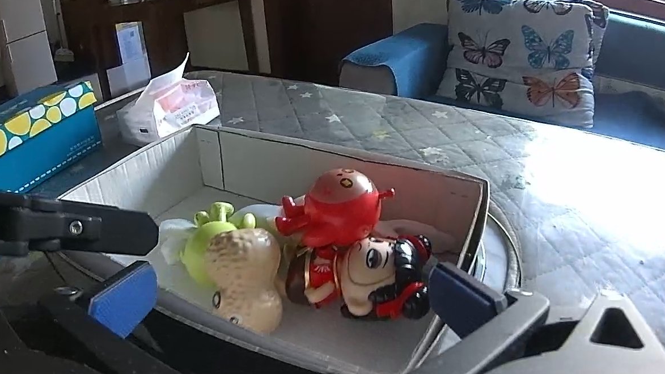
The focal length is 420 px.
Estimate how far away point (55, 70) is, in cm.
402.7
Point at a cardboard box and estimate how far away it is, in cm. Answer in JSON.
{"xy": [199, 166], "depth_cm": 42.8}
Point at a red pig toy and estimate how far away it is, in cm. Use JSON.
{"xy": [341, 209], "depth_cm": 25.2}
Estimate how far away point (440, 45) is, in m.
1.590
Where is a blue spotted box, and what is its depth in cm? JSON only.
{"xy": [10, 147], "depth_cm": 43.0}
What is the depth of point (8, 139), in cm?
42.4
